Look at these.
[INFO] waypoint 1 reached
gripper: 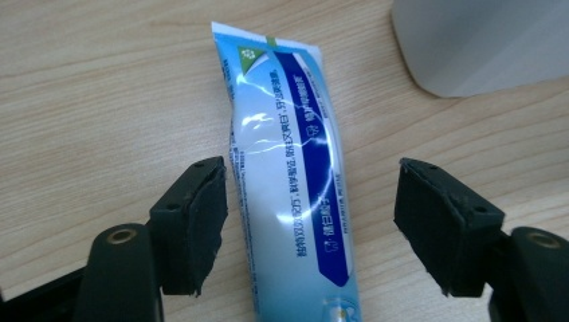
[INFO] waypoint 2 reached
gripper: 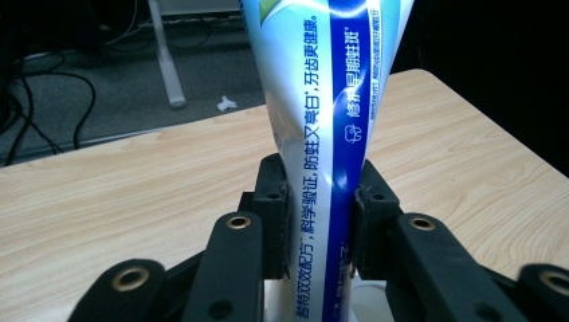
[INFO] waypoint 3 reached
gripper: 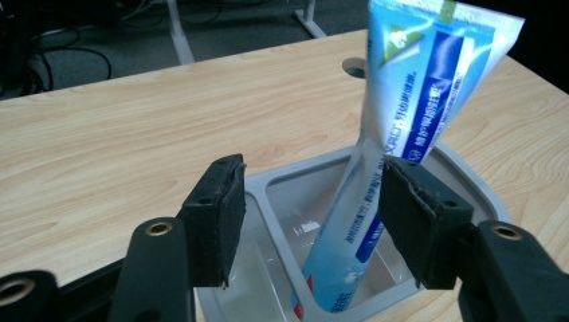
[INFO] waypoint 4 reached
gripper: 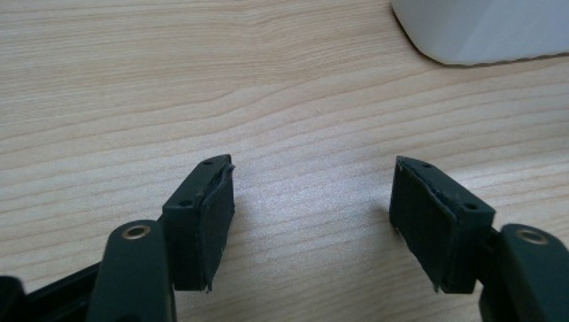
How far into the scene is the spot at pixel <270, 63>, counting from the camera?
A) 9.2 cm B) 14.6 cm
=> B) 14.6 cm
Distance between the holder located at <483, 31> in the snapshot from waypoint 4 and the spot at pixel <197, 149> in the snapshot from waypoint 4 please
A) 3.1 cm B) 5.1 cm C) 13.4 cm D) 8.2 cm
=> C) 13.4 cm
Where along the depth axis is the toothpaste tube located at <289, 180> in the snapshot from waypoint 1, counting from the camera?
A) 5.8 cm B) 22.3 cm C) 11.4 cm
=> C) 11.4 cm
